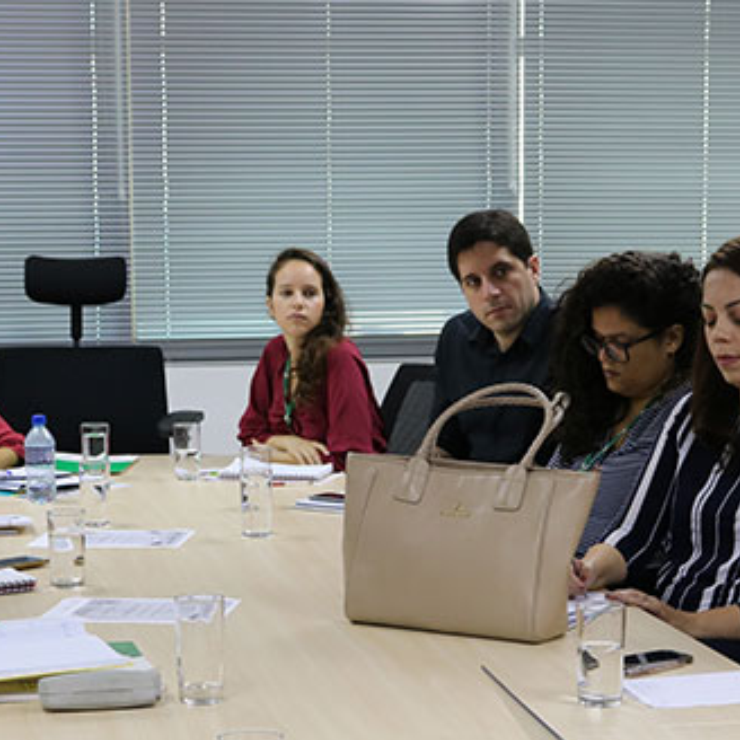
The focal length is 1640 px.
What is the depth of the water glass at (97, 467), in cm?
406.6
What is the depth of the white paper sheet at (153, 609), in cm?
287.3
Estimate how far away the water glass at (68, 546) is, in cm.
320.7
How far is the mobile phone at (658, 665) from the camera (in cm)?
247.7
